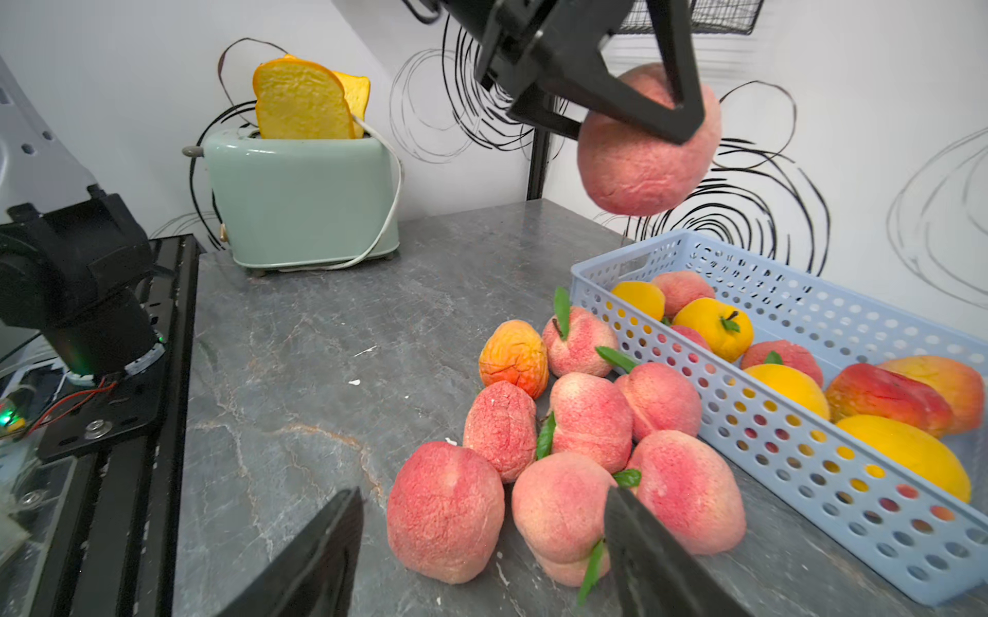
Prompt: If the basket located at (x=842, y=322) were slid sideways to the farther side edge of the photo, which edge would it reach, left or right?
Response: Left.

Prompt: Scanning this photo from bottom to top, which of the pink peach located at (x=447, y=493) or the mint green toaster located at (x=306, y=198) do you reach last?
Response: The mint green toaster.

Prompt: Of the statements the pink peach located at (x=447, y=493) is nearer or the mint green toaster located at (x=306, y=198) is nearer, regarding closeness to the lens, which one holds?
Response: The pink peach is nearer.

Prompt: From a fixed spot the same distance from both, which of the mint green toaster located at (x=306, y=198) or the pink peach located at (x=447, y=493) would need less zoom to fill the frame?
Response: The mint green toaster.

